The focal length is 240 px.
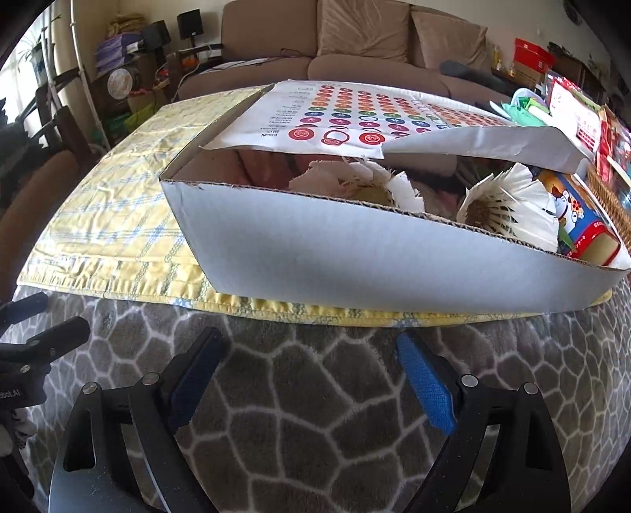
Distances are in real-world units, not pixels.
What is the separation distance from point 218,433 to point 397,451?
83 mm

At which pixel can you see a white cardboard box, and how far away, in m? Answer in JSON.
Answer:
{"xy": [355, 260], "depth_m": 0.081}

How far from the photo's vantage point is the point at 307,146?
8.8cm

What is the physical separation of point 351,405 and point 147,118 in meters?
1.470

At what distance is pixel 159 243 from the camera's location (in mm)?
155

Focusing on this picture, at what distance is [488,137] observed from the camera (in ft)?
0.240

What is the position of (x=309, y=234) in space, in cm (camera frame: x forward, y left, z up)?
(7.3, 0.0, 0.8)

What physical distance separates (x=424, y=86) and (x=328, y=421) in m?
1.179

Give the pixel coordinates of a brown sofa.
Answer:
[315,47]

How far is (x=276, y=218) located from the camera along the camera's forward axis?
0.230 ft

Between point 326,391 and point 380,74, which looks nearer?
point 326,391

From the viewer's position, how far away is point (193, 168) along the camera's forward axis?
0.087 metres

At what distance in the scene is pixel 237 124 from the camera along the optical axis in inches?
4.33

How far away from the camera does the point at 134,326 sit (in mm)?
119

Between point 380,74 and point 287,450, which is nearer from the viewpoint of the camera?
point 287,450

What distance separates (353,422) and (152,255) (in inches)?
6.47

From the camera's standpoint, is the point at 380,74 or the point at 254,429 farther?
the point at 380,74

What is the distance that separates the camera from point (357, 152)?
8.4 cm

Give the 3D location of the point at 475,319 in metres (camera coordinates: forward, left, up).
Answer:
(0.115, -0.097, -0.034)
